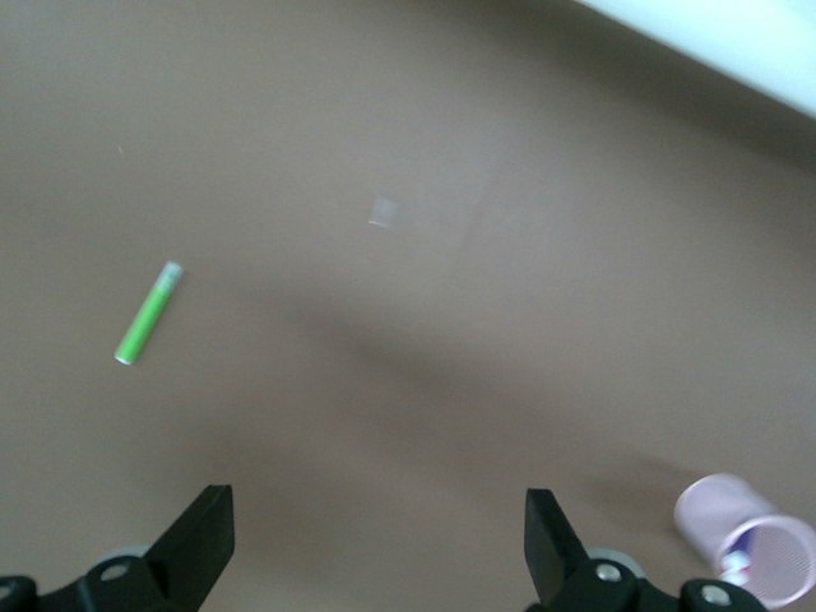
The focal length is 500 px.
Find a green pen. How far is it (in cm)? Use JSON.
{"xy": [148, 315], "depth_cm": 56.4}
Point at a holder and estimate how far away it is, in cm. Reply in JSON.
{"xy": [746, 539], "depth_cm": 46.7}
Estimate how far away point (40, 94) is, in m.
0.541
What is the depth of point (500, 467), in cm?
56.7
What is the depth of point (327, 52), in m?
0.514
